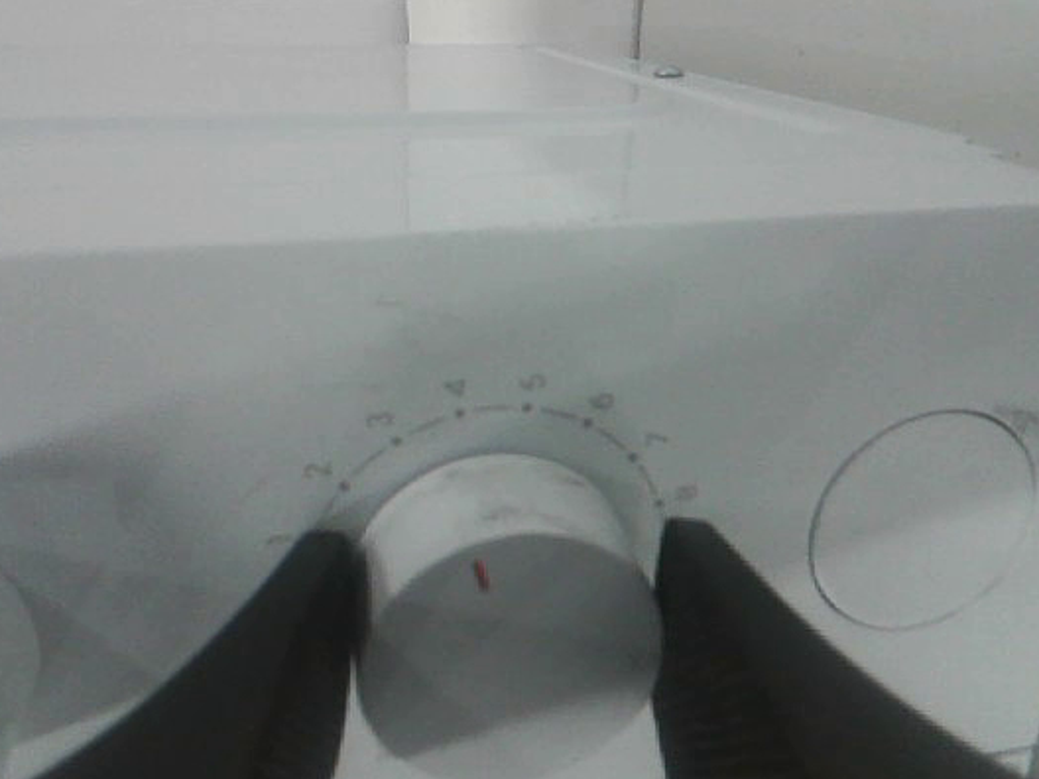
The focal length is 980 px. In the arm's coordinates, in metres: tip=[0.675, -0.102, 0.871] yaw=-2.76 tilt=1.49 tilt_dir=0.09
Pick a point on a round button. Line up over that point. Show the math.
Round button: pixel (923, 516)
Where the gripper would land: (492, 607)
Offset right in the image ≈ -0.012 m (as if seen from straight overhead; perspective puts the point's pixel right of the landing spot)
Offset up in the image ≈ 0.007 m
Image right, in the arm's axes = (cos(yaw), sin(yaw)) = (cos(-2.76), sin(-2.76)) = (-0.928, -0.372)
Image up, in the arm's axes = (-sin(yaw), cos(yaw)) = (0.372, -0.928)
Move = offset right × image right + offset up × image up = -0.012 × (-0.928, -0.372) + 0.007 × (0.372, -0.928) = (0.014, -0.002) m
New position = tip + move = (0.675, -0.102) + (0.014, -0.002) = (0.689, -0.104) m
Length of the move = √(0.014² + (-0.002)²) = 0.014 m
Lined up before moving (within 0.02 m)? 0.014 < 0.02, so yes
